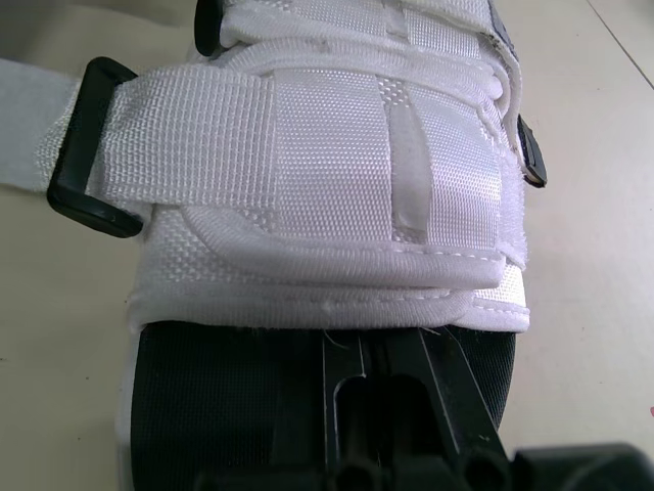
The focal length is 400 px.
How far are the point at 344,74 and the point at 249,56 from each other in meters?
0.02

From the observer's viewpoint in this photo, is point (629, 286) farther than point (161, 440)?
Yes

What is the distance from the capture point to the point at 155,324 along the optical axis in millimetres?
75

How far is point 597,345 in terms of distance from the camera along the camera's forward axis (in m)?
0.19

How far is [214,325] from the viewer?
2.89 inches

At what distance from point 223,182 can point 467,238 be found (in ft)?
0.14

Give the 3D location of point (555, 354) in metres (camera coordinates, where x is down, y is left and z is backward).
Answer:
(0.050, -0.106, -0.185)

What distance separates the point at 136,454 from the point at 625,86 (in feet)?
1.10

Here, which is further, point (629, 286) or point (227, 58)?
point (629, 286)

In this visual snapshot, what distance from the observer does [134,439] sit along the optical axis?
7.6 cm

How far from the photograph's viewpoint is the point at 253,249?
0.211 feet

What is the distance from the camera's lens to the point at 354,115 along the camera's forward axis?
75 millimetres

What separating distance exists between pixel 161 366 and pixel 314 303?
0.111ft

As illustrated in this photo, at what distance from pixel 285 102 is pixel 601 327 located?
0.660ft

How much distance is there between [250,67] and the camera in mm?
78

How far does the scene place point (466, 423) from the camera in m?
0.06

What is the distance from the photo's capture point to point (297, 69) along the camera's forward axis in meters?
0.08

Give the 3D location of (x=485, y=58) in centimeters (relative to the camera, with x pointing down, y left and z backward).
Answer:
(-4.5, -3.8, -9.5)

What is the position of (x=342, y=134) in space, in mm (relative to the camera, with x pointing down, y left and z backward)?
(-20, -3, -71)

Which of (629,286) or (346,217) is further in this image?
(629,286)

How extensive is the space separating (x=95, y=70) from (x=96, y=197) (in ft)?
0.10
